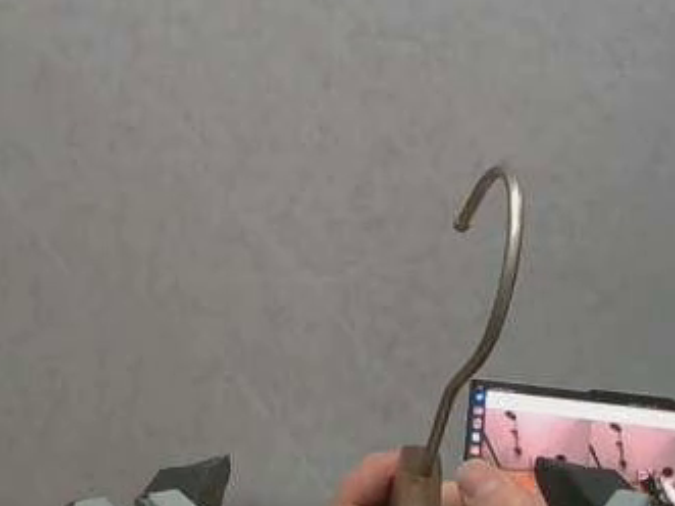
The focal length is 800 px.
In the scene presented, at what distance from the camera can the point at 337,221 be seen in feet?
3.495

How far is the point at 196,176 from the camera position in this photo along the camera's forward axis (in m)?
1.087

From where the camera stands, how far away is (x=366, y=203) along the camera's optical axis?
1.060 m

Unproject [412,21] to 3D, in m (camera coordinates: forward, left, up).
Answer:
(1.043, -0.098, 0.297)

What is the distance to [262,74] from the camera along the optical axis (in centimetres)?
107.1

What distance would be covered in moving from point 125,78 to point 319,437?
55.3 centimetres

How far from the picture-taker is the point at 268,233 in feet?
3.535

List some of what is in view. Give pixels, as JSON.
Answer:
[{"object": "hanger", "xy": [488, 321]}]

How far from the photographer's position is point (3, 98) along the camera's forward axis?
1.117m

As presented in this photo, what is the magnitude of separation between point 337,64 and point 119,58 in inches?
11.70

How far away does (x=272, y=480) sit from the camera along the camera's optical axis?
1.091 metres

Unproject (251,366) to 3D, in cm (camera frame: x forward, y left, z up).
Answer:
(108.8, 11.6, -15.6)

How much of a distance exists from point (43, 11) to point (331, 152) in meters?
0.440

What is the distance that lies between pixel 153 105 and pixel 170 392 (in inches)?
15.50

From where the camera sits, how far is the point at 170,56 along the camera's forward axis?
1.086 m
